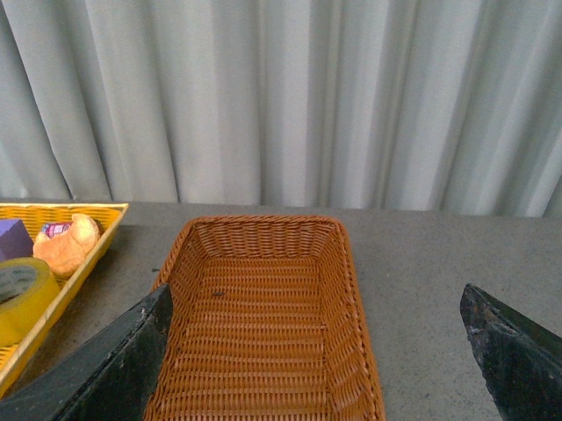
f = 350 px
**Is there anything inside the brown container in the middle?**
No, the brown container is empty.

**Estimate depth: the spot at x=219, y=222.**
The picture puts the spot at x=219, y=222 at a depth of 21.1 inches.

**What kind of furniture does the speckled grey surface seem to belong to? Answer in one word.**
Table

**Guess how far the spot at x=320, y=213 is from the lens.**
Looking through the camera, the spot at x=320, y=213 is about 27.7 inches away.

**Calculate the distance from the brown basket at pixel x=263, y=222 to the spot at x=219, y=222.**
The distance of the brown basket at pixel x=263, y=222 from the spot at x=219, y=222 is about 2.7 inches.

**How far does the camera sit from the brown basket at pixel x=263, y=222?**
Relative to the camera, the brown basket at pixel x=263, y=222 sits at a depth of 21.1 inches.

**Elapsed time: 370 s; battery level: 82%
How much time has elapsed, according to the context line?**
370 s

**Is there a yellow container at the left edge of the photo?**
Yes, a yellow container is partly in view at the left edge.

